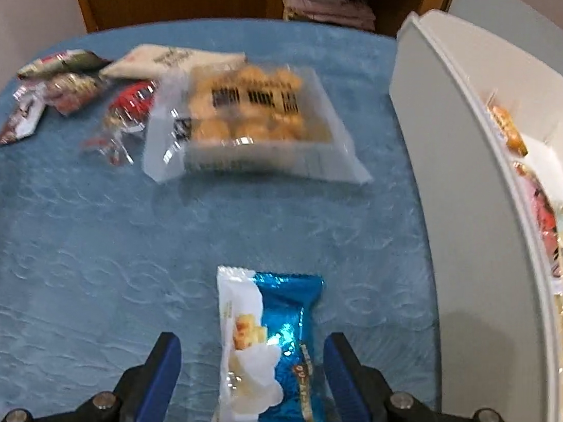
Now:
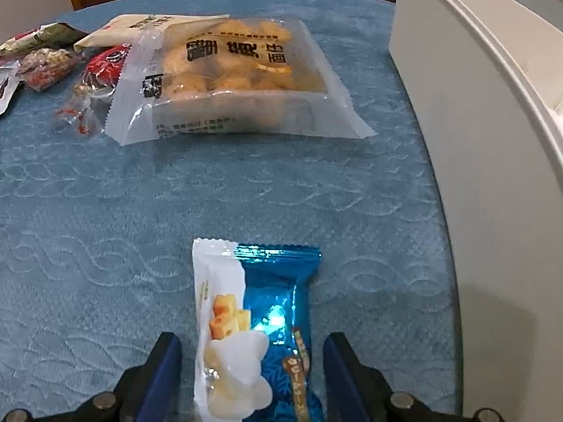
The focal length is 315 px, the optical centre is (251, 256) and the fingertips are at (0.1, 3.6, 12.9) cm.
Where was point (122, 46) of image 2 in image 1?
[149, 82]
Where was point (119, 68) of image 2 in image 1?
[148, 106]
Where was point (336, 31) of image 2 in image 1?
[343, 72]
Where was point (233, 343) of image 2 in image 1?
[252, 353]
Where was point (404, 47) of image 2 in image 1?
[402, 97]
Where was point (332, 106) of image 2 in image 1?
[337, 154]
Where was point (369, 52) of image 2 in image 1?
[372, 95]
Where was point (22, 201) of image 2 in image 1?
[55, 221]
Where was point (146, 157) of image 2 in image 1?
[173, 190]
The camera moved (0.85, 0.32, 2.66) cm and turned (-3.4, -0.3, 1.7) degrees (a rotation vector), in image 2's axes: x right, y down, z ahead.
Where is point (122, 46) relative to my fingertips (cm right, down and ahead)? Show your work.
Same point in image 1: (149, 82)
Lens distortion: too large to triangulate
Estimated depth ≈ 15.9 cm
Right of the camera ≈ -8.4 cm
Down from the camera ≈ -13.7 cm
From the fingertips = (right, down, depth) - fingertips = (-8.4, -13.7, 15.9) - (0.1, 3.6, 12.9) = (-8.5, -17.3, 3.0) cm
Between the fingers? no
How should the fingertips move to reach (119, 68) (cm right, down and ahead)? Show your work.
Same point in image 1: (148, 106)
Lens distortion: too large to triangulate
Estimated depth ≈ 15.4 cm
Right of the camera ≈ -8.0 cm
Down from the camera ≈ -11.4 cm
From the fingertips = (right, down, depth) - fingertips = (-8.0, -11.4, 15.4) - (0.1, 3.6, 12.9) = (-8.1, -15.0, 2.5) cm
Between the fingers? no
